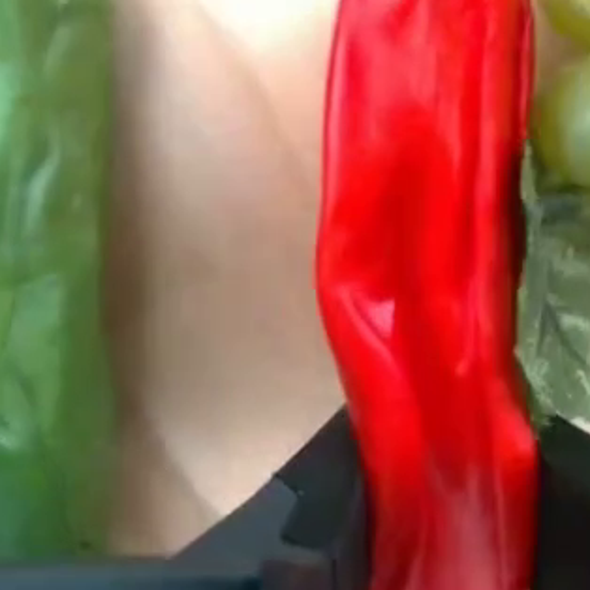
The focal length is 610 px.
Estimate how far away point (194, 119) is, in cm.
9.2
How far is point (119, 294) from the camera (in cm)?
10.0
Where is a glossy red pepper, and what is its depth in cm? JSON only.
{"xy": [423, 271], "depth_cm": 7.8}
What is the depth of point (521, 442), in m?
0.082
